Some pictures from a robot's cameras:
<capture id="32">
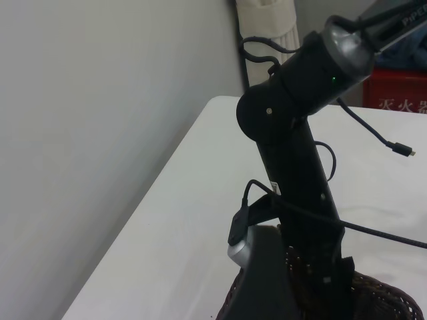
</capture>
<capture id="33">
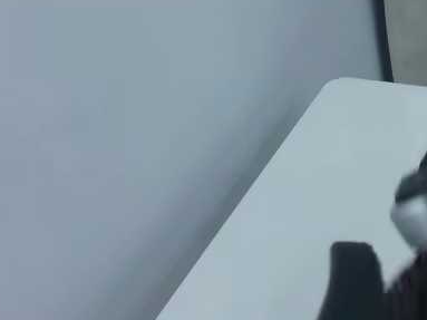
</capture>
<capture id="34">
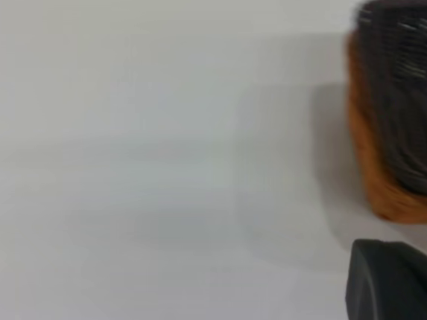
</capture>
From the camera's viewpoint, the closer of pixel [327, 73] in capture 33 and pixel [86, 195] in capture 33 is pixel [86, 195] in capture 33.
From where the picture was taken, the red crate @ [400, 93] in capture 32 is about one hundred thirty-two centimetres away.
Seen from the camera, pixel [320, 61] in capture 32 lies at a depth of thirty-four centimetres.
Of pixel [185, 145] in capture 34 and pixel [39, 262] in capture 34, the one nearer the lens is pixel [39, 262] in capture 34.
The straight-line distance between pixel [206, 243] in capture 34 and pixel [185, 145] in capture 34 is ten centimetres.
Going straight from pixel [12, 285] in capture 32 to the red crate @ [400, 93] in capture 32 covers one hundred twenty centimetres.
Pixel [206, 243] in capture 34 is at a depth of forty centimetres.
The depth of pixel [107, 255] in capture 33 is eighty-two centimetres.
